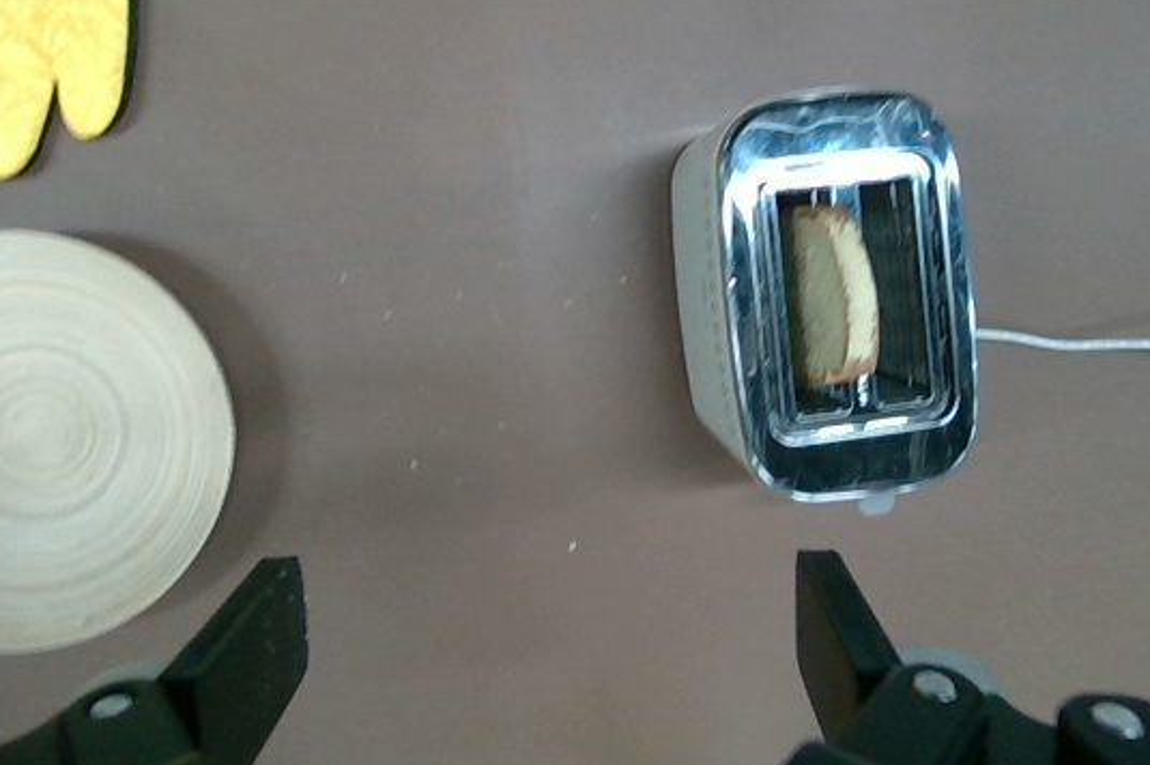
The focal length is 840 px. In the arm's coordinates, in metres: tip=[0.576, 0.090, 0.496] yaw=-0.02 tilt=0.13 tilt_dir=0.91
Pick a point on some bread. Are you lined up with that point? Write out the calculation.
Bread: at (828, 273)
Spot straight below the gripper: (540, 331)
Gap right in the image ≈ 0.163 m
Gap up in the image ≈ 0.049 m
Image right, in the arm's axes = (cos(yaw), sin(yaw)) = (cos(-0.02), sin(-0.02)) = (1.000, -0.020)
Image up, in the arm's axes = (-sin(yaw), cos(yaw)) = (0.020, 1.000)
Move = gap right * image right + gap up * image up = 0.163 * (1.000, -0.020) + 0.049 * (0.020, 1.000) = (0.164, 0.046) m
New position = tip + move = (0.576, 0.090) + (0.164, 0.046) = (0.740, 0.136) m
Length of the move = sqrt(0.164^2 + 0.046^2) = 0.170 m
Lined up (within 0.02 m)? 0.170 >= 0.02, so no
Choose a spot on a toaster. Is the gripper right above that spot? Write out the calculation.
Toaster: at (882, 432)
Spot straight below the gripper: (540, 331)
Gap right in the image ≈ 0.205 m
Gap up in the image ≈ -0.049 m
Image right, in the arm's axes = (cos(yaw), sin(yaw)) = (cos(-0.02), sin(-0.02)) = (1.000, -0.020)
Image up, in the arm's axes = (-sin(yaw), cos(yaw)) = (0.020, 1.000)
Move = gap right * image right + gap up * image up = 0.205 * (1.000, -0.020) + (-0.049) * (0.020, 1.000) = (0.204, -0.053) m
New position = tip + move = (0.576, 0.090) + (0.204, -0.053) = (0.780, 0.037) m
Length of the move = sqrt(0.204^2 + (-0.053)^2) = 0.211 m
Lined up (within 0.02 m)? 0.211 >= 0.02, so no
